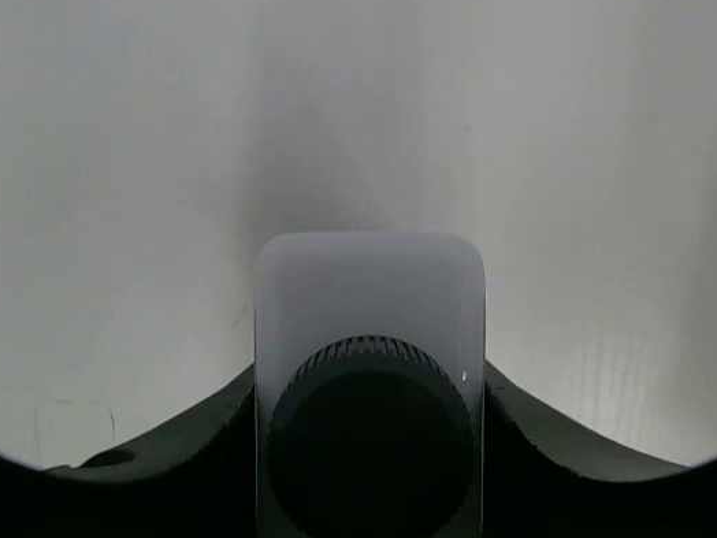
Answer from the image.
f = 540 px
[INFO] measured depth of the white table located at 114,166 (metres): 0.273
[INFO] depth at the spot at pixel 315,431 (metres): 0.085
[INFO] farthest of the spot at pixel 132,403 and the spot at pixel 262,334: spot at pixel 132,403
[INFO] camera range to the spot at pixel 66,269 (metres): 0.275
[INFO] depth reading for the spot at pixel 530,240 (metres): 0.258
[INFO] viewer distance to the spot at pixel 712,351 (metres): 0.252
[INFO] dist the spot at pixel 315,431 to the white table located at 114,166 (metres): 0.234
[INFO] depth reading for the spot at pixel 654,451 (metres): 0.253
